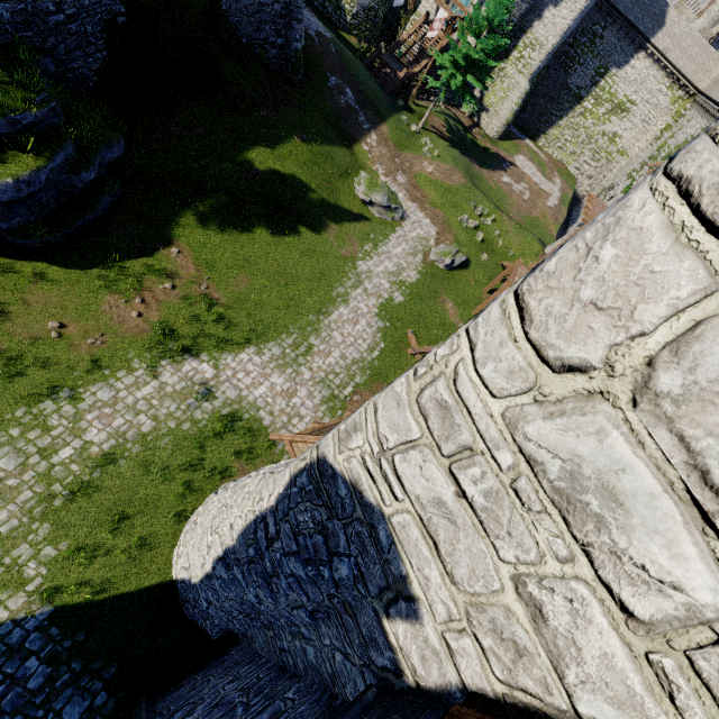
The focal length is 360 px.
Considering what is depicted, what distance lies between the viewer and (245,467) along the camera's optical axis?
41.1ft

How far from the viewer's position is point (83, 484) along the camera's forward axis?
1026cm

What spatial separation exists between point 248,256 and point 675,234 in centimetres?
1757

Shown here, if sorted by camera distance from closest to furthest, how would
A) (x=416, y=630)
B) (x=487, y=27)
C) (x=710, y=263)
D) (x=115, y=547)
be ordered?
1. (x=710, y=263)
2. (x=416, y=630)
3. (x=115, y=547)
4. (x=487, y=27)

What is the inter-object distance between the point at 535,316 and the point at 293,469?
4.04 meters

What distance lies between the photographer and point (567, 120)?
45.5 metres

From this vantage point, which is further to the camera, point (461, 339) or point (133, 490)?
point (133, 490)

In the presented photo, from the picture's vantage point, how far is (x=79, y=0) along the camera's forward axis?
42.6 ft

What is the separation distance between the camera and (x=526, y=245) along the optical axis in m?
30.8

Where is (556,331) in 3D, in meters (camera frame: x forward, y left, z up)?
(1.85, -1.01, 0.14)

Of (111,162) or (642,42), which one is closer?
(111,162)

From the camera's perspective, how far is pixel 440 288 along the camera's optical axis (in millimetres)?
23281

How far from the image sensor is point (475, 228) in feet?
95.8

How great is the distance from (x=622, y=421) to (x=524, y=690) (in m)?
2.13

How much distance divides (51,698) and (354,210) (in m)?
23.7

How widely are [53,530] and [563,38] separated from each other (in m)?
54.5

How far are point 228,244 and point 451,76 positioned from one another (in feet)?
81.8

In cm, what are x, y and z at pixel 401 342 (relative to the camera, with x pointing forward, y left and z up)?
(1927, -226, 93)

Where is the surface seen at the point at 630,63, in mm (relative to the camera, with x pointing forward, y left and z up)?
(40438, -30518, 33298)

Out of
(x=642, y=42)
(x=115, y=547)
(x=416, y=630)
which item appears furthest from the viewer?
(x=642, y=42)

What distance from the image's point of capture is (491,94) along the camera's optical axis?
40594 mm

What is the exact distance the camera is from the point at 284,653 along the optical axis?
688 centimetres

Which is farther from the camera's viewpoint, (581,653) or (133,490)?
(133,490)
